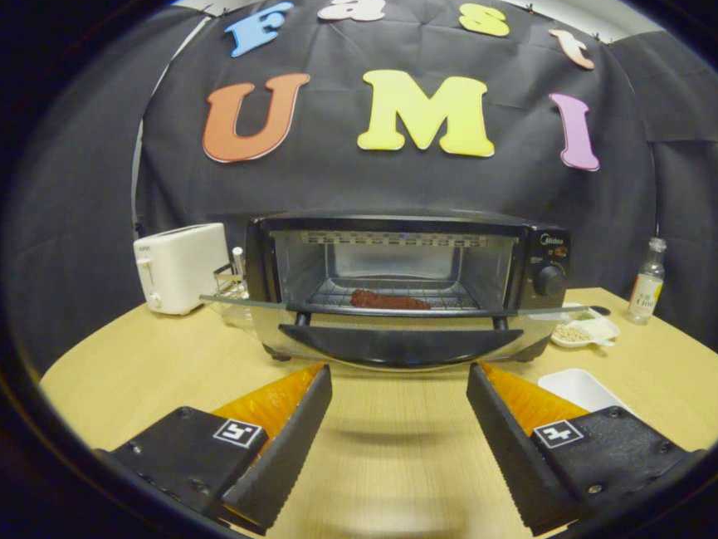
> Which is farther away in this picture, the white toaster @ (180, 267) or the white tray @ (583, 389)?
the white toaster
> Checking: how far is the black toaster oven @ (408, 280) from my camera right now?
46.6 cm
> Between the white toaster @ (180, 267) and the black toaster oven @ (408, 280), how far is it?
42.5 cm
